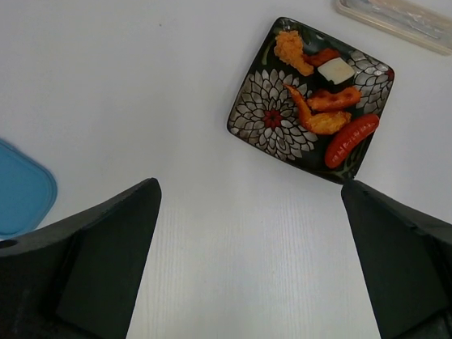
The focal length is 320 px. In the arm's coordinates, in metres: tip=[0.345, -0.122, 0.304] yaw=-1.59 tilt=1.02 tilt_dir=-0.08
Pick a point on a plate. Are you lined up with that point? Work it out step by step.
Plate: at (262, 120)
Spot straight below the gripper: (235, 194)
Error right in the image ≈ 0.036 m
Error up in the image ≈ 0.104 m
Image right, in the arm's axes = (cos(yaw), sin(yaw)) = (cos(-1.59), sin(-1.59)) = (-0.019, -1.000)
Image up, in the arm's axes = (-sin(yaw), cos(yaw)) = (1.000, -0.019)
Move = error right × image right + error up × image up = 0.036 × (-0.019, -1.000) + 0.104 × (1.000, -0.019) = (0.103, -0.038) m
Goal = tip + move = (0.345, -0.122) + (0.103, -0.038) = (0.448, -0.160) m
Length of the move = √(0.103² + (-0.038)²) = 0.110 m
Lined up (within 0.02 m)? 0.110 ≥ 0.02, so no
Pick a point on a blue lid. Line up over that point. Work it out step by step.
Blue lid: at (27, 187)
Spot straight below the gripper: (235, 194)
Error right in the image ≈ -0.272 m
Error up in the image ≈ 0.006 m
Image right, in the arm's axes = (cos(yaw), sin(yaw)) = (cos(-1.59), sin(-1.59)) = (-0.019, -1.000)
Image up, in the arm's axes = (-sin(yaw), cos(yaw)) = (1.000, -0.019)
Move = error right × image right + error up × image up = -0.272 × (-0.019, -1.000) + 0.006 × (1.000, -0.019) = (0.011, 0.272) m
Goal = tip + move = (0.345, -0.122) + (0.011, 0.272) = (0.356, 0.150) m
Length of the move = √(0.011² + 0.272²) = 0.272 m
Already lined up (within 0.02 m)? 0.272 ≥ 0.02, so no
